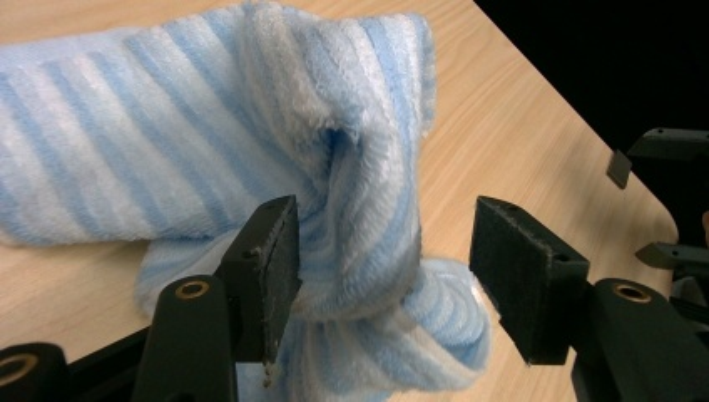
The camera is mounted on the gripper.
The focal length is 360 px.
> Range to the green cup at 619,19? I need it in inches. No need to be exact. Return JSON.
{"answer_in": null}
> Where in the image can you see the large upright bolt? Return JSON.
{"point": null}
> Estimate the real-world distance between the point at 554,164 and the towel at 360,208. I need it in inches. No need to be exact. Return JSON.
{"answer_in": 10}
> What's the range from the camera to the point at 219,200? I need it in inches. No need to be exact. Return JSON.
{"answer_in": 5}
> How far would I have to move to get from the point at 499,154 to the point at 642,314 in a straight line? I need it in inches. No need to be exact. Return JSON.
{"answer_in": 9}
